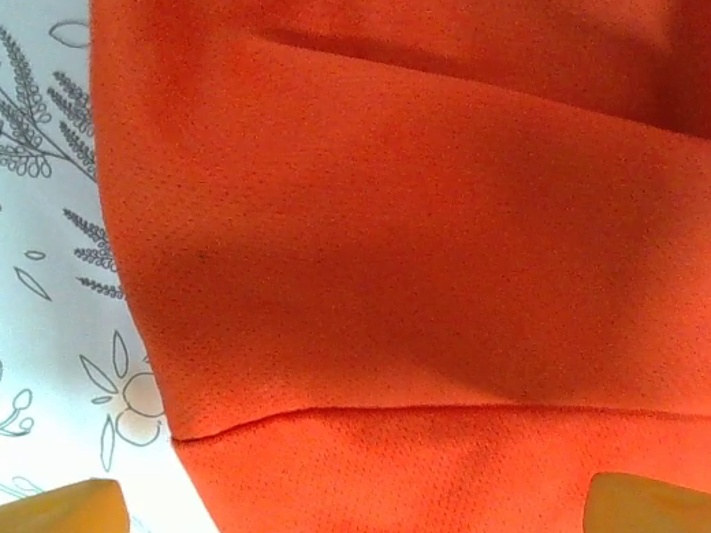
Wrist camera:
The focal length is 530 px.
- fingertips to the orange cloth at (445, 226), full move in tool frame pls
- 1.7 centimetres to the right, then 4.1 centimetres up, then 3.0 centimetres forward.
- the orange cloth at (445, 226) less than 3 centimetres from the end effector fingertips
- No.
